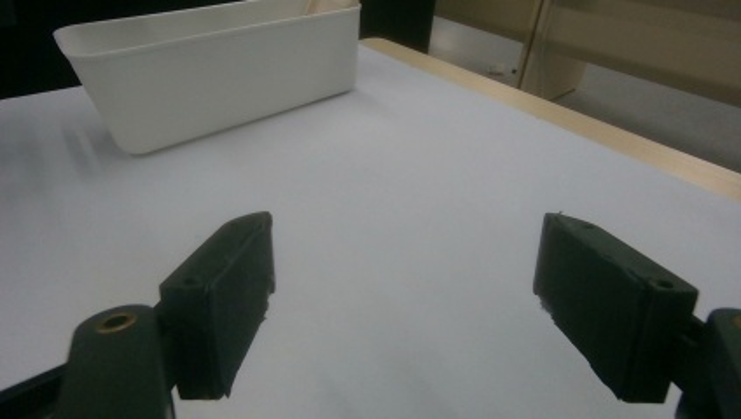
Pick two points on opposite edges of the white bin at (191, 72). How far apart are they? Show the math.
Physical span ≈ 25.4 cm
Edge pixels: (87, 92), (355, 54)
Apparent span = √((355 - 87)² + (92 - 54)²) = 271 px
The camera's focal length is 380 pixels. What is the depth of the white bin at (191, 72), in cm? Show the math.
Depth = focal length × physical span / apparent span = 380 × 25.4 / 271 = 35.6 cm
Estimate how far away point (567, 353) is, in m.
0.20
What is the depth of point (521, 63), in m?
1.74
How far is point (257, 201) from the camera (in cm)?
30.2
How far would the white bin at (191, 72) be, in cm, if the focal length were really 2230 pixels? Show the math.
Depth = focal length × physical span / apparent span = 2230 × 25.4 / 271 = 209.0 cm
